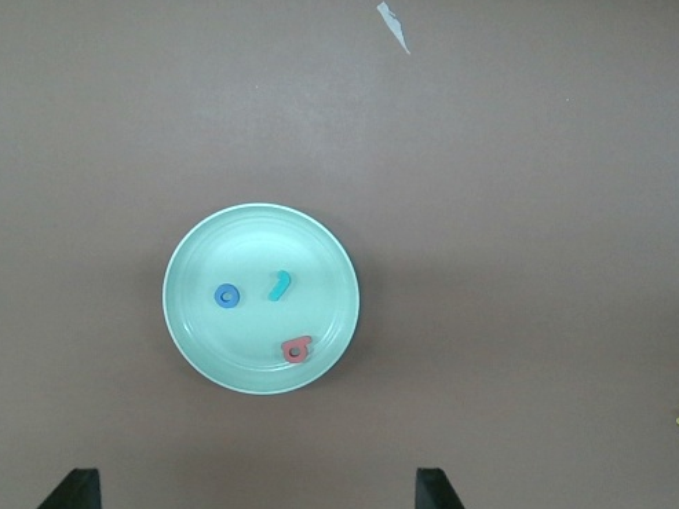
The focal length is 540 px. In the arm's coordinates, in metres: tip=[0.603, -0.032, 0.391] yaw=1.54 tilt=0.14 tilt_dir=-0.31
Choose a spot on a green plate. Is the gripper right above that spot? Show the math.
Green plate: pixel (287, 266)
Spot straight below the gripper: (297, 255)
Error right in the picture: about -0.011 m
Error up in the picture: about -0.010 m
Picture right, in the arm's axes = (cos(yaw), sin(yaw)) = (cos(1.54), sin(1.54)) = (0.031, 1.000)
Picture up, in the arm's axes = (-sin(yaw), cos(yaw)) = (-1.000, 0.031)
Move = error right * picture right + error up * picture up = -0.011 * (0.031, 1.000) + (-0.010) * (-1.000, 0.031) = (0.010, -0.011) m
New position = tip + move = (0.603, -0.032) + (0.010, -0.011) = (0.613, -0.043) m
Length of the move = sqrt(0.010^2 + (-0.011)^2) = 0.015 m
Lined up (within 0.02 m)? 0.015 < 0.02, so yes
